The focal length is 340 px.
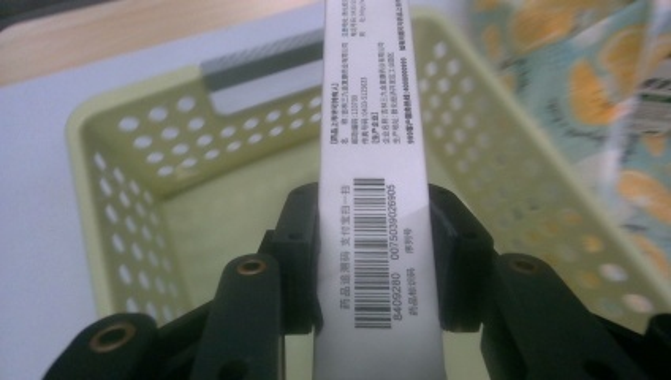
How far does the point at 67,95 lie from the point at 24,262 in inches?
5.08

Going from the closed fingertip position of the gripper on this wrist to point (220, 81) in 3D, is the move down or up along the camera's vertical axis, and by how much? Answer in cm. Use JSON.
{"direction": "up", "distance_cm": 6.4}

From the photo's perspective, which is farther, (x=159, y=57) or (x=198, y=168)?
(x=159, y=57)

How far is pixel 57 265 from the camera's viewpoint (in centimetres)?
21.6

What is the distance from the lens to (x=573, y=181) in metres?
0.161

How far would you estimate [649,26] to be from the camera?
0.190 meters

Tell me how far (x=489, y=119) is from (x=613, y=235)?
8.2 centimetres

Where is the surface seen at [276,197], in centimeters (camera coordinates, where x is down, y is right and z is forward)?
(0.5, -4.0, 23.7)

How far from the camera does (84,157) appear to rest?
0.505 feet

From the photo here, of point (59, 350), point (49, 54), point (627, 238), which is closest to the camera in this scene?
point (627, 238)

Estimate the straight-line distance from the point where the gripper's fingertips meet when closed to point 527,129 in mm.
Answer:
113

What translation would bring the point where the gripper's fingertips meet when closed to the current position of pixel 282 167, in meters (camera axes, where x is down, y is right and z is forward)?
(-0.023, -0.047, 0.133)

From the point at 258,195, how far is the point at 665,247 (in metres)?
0.282

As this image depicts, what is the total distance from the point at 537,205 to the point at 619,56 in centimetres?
10.4

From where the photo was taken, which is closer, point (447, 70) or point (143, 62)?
point (447, 70)

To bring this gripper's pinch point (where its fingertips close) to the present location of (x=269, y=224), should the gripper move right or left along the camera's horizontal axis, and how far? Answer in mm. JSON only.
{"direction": "left", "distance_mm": 53}

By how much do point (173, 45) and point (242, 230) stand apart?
0.591 ft

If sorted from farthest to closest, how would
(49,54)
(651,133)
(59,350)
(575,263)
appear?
(49,54) > (651,133) > (59,350) > (575,263)

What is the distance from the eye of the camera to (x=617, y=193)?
0.819ft

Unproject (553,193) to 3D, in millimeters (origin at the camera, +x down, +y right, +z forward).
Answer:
(2, 111, 172)

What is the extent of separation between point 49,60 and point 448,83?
1.115 feet

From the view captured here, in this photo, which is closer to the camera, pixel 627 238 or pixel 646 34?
pixel 627 238

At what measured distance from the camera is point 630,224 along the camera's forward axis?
24.1 cm

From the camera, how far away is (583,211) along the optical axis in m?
0.161

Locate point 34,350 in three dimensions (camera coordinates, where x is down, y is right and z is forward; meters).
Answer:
(0.094, -0.175, 0.198)

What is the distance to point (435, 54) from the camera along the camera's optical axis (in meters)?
0.216

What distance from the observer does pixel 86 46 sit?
310 mm
